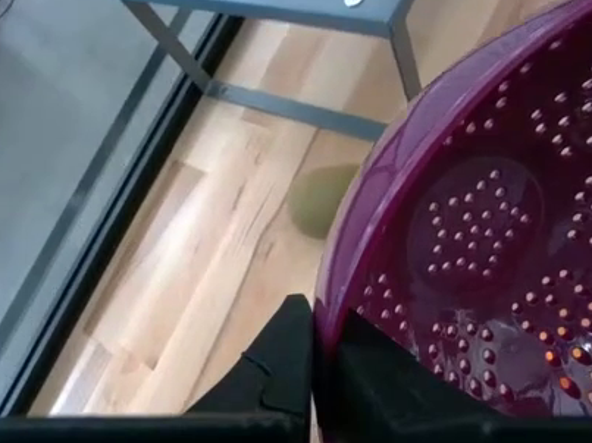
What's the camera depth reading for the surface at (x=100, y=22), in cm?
200.5
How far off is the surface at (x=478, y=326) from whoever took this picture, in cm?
14.2
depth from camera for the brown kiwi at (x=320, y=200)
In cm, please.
30.9
